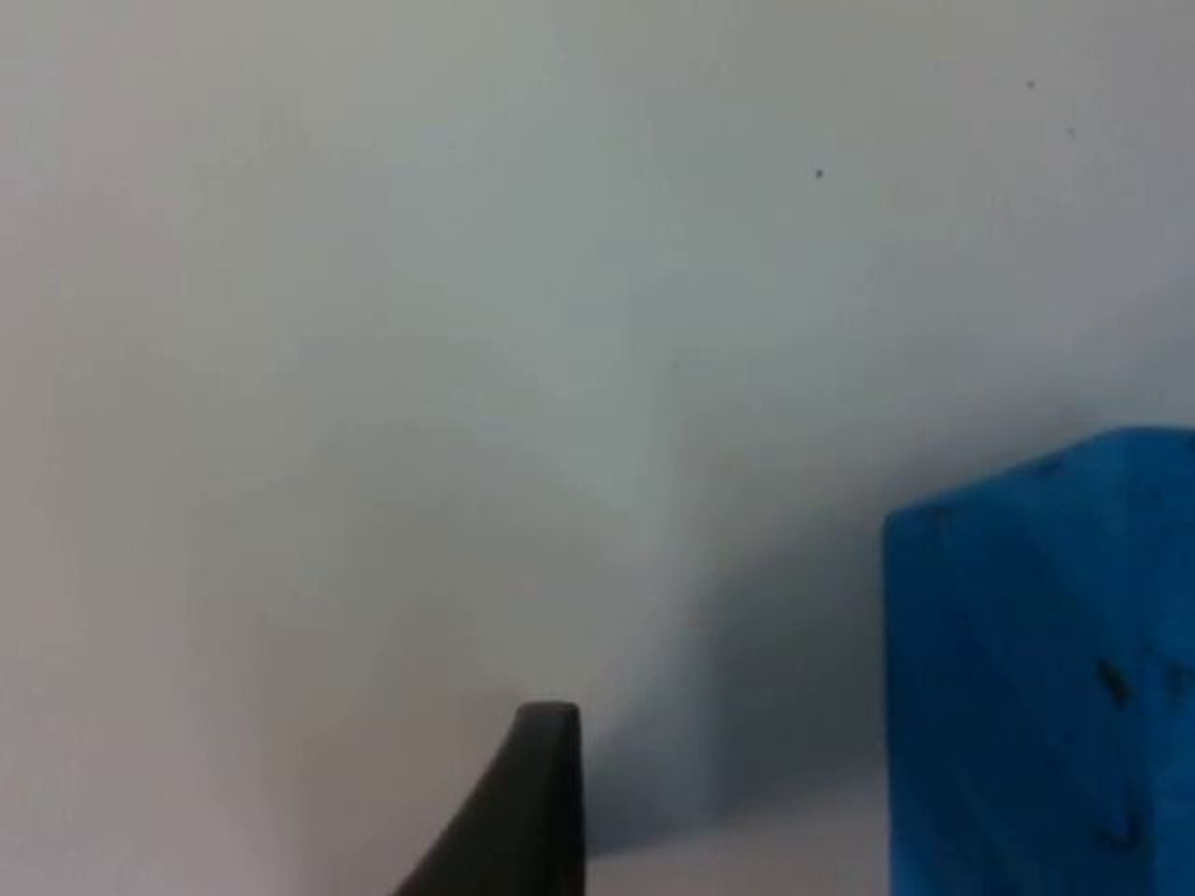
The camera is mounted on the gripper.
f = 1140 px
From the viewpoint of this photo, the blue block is 97 millimetres away.
